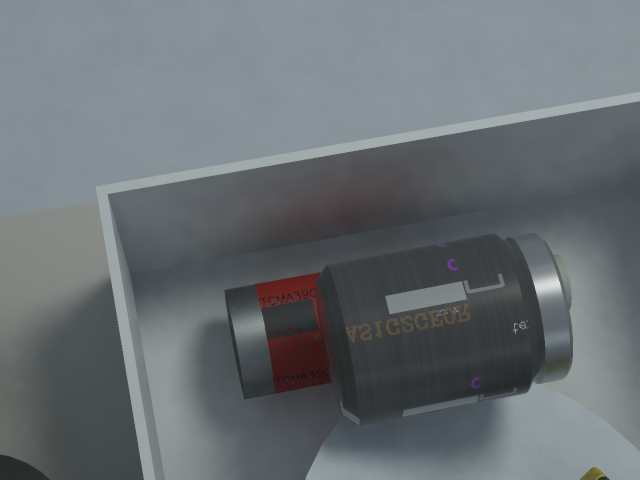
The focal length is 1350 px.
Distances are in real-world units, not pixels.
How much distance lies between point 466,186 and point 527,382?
0.146m

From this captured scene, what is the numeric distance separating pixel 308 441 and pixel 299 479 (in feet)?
0.066

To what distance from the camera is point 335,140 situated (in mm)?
1775

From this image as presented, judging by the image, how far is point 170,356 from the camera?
708 mm

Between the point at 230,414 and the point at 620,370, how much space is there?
20.8 cm

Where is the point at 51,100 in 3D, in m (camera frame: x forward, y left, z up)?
(1.776, 0.353, 0.184)

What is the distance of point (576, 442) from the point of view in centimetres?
67.5

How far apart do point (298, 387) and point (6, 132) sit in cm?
117.2

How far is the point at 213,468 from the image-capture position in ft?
2.263

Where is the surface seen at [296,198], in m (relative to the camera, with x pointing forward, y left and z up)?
(0.667, 0.012, 0.021)

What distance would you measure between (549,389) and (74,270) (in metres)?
0.258

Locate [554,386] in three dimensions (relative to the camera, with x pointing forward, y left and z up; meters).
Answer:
(0.712, -0.124, -0.077)

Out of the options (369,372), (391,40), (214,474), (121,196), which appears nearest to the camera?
(369,372)

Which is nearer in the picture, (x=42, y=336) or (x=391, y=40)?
(x=42, y=336)

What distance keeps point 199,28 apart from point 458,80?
35.6 cm

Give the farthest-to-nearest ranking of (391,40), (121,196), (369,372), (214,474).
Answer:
(391,40), (214,474), (121,196), (369,372)

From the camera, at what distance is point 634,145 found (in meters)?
0.696

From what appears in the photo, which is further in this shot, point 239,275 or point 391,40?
point 391,40

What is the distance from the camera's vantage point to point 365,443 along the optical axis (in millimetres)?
620

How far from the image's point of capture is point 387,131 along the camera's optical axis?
178.3 cm

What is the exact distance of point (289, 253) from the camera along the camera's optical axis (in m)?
0.731

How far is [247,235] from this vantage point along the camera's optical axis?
0.703 meters

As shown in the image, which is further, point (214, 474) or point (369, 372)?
point (214, 474)
